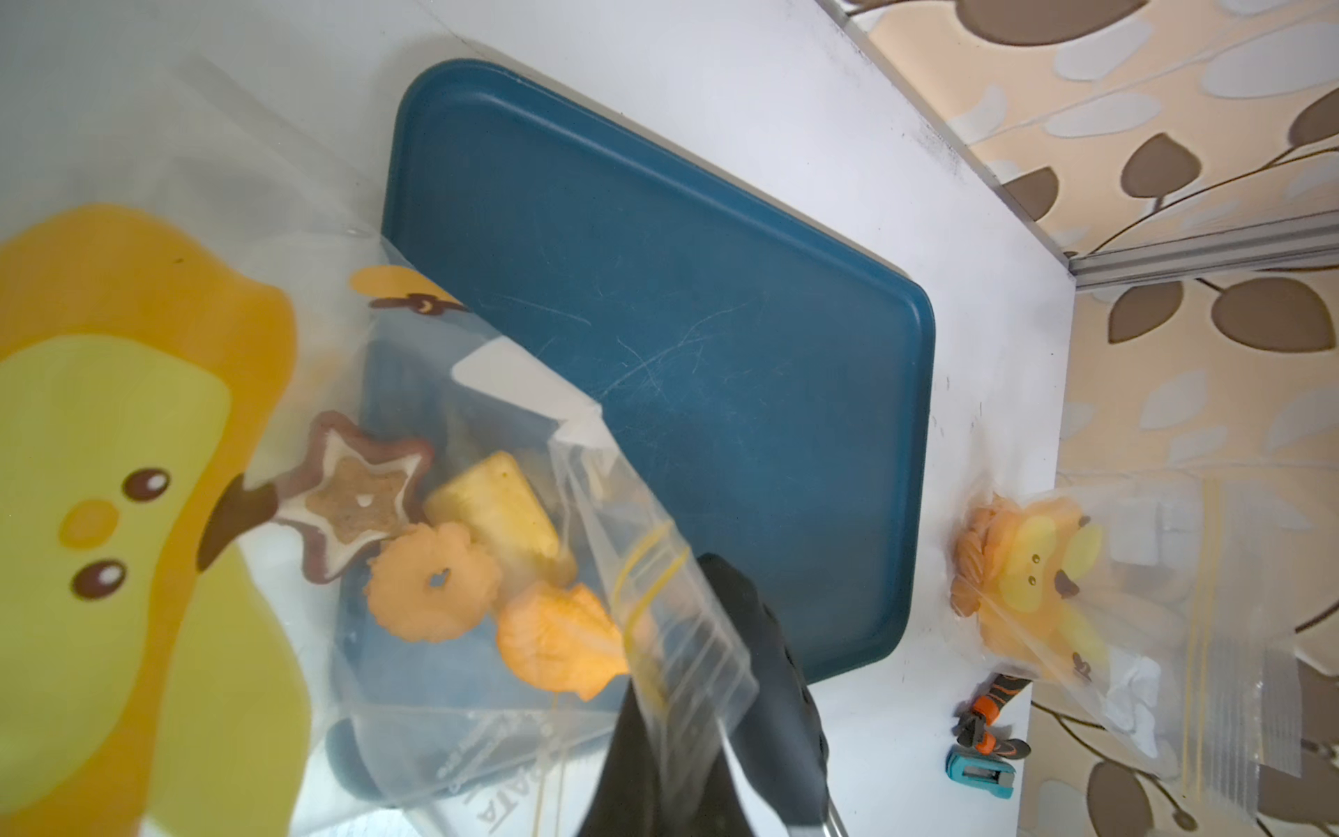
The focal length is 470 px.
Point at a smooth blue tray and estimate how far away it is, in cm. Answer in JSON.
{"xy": [725, 289], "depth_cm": 25.8}
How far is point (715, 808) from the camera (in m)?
0.061
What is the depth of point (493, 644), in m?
0.153
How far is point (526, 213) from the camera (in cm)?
19.7
